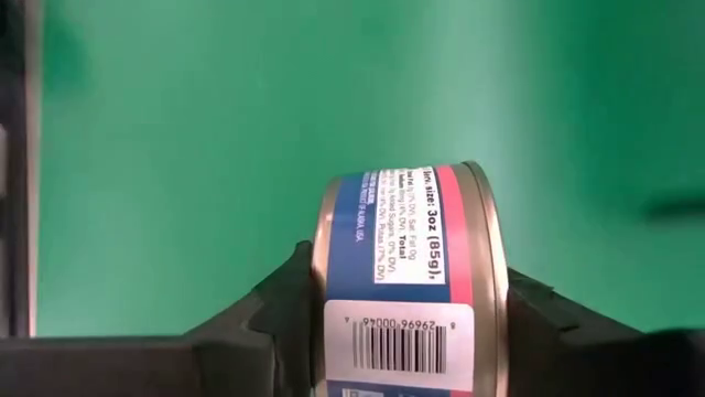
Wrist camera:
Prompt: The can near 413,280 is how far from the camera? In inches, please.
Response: The camera is 3.1 inches from the can near 413,280.

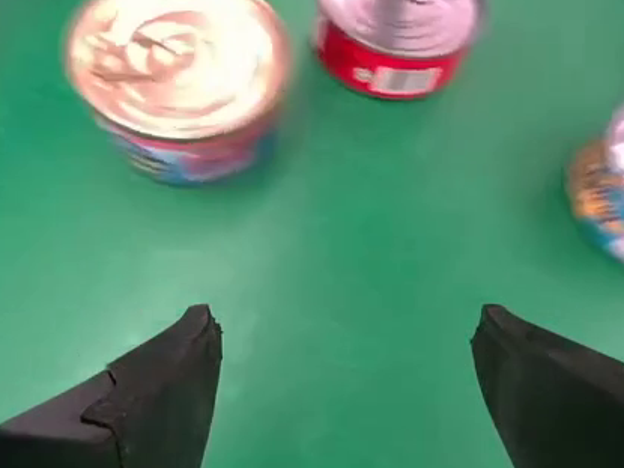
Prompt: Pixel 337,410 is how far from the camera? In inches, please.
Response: The camera is 7.4 inches from pixel 337,410.

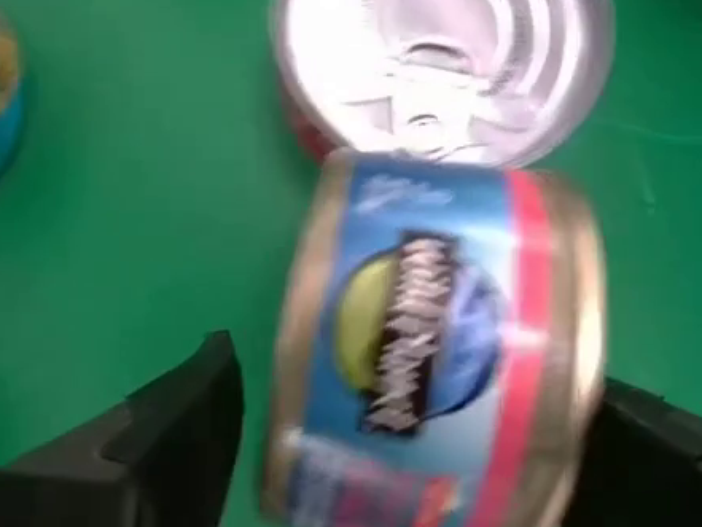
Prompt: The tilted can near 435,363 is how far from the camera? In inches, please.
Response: The camera is 2.8 inches from the tilted can near 435,363.

